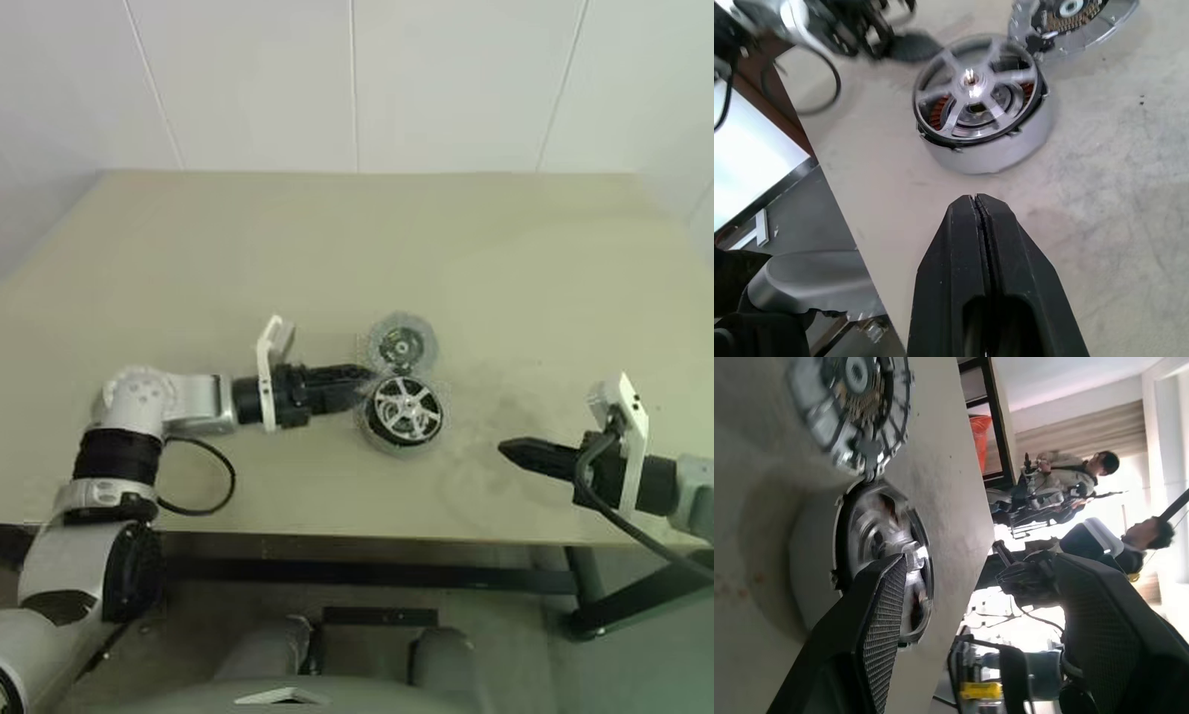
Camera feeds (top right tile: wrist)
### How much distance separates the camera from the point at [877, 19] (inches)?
From the viewpoint of this photo, the point at [877, 19] is 9.3 in away.

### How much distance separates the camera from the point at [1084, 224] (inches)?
From the viewpoint of this photo, the point at [1084, 224] is 5.8 in away.

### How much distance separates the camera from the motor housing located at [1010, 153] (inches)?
From the viewpoint of this photo, the motor housing located at [1010, 153] is 7.1 in away.

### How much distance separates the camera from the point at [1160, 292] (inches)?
From the viewpoint of this photo, the point at [1160, 292] is 4.7 in away.

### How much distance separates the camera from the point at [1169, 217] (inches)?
From the viewpoint of this photo, the point at [1169, 217] is 5.2 in away.

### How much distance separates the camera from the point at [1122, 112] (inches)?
From the viewpoint of this photo, the point at [1122, 112] is 7.0 in away.

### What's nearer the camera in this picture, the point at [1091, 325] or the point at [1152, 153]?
In the depth comparison of the point at [1091, 325] and the point at [1152, 153], the closer one is the point at [1091, 325].

